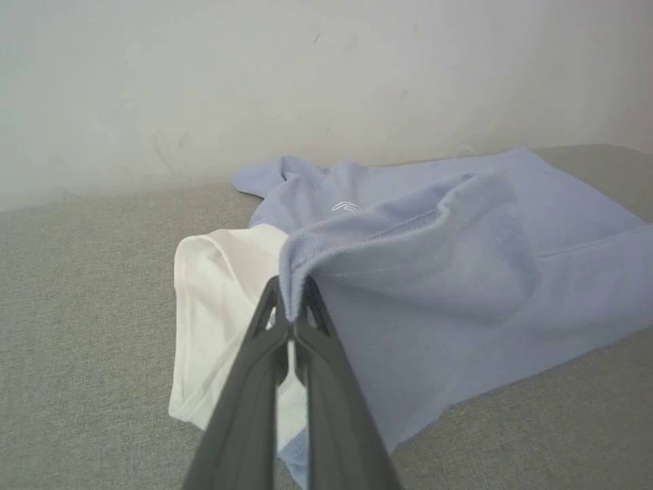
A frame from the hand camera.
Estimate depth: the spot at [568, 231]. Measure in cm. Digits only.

35.0

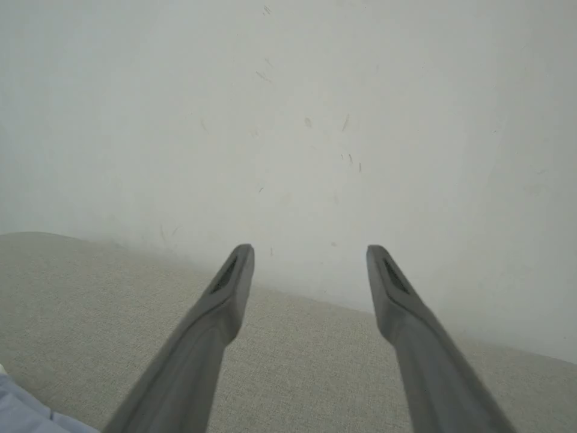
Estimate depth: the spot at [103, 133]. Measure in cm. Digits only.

65.3

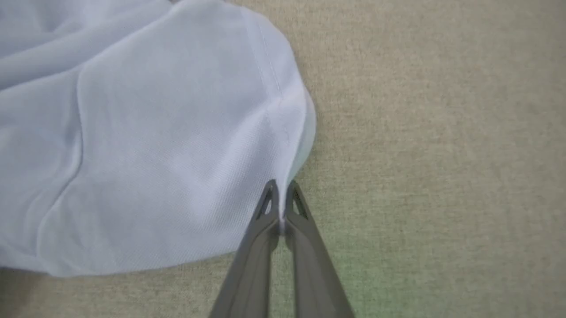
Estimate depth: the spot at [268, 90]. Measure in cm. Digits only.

12.1

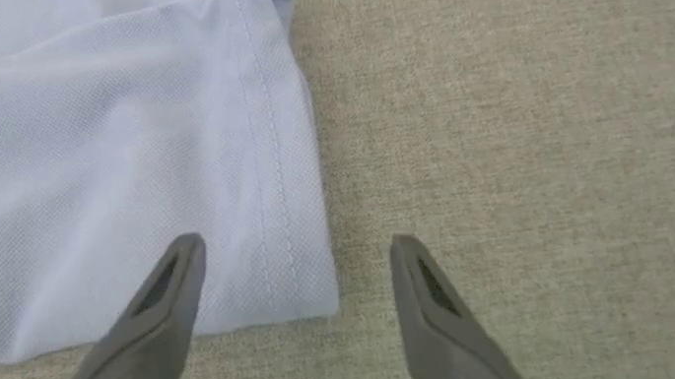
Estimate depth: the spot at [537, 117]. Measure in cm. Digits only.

14.2

